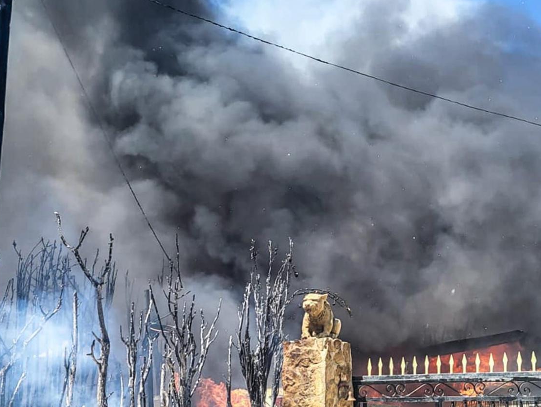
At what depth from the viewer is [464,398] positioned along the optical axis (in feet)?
18.6

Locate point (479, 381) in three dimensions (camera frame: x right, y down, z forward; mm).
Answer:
(1815, 1550, 5508)

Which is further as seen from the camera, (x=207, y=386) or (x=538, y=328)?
(x=538, y=328)

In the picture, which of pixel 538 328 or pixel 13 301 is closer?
pixel 13 301

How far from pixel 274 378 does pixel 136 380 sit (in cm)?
152

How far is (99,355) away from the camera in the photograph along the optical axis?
46.0 ft

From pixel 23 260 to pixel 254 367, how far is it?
7117 millimetres

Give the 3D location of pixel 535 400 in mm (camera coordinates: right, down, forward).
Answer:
(2275, 1693, 5415)

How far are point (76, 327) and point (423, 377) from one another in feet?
11.7

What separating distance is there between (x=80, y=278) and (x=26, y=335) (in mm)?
3092

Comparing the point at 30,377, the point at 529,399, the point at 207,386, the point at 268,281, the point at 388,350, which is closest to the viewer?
the point at 529,399

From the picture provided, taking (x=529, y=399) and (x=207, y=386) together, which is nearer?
(x=529, y=399)

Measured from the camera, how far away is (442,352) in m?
17.2

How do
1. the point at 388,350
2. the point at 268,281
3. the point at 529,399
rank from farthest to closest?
1. the point at 388,350
2. the point at 268,281
3. the point at 529,399

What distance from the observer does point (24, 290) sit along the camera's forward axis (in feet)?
38.3

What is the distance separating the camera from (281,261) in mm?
19530

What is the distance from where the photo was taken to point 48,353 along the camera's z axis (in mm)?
11536

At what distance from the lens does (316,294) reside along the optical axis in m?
6.19

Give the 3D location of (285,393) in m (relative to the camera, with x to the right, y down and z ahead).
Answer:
(0.14, 1.81, 6.00)

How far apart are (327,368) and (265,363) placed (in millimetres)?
839

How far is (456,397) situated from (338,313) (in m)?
13.0

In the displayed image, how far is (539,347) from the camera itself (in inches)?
700

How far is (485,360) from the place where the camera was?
15966 millimetres
